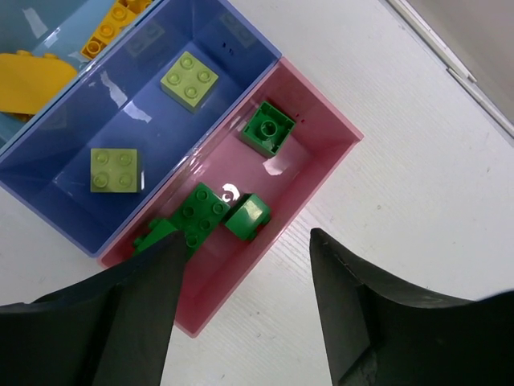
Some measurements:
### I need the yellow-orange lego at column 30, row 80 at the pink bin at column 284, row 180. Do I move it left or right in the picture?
Right.

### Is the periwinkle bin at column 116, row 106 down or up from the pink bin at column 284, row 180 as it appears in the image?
Up.

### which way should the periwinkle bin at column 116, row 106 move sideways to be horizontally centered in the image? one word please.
Right.

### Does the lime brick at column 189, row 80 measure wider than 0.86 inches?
Yep.

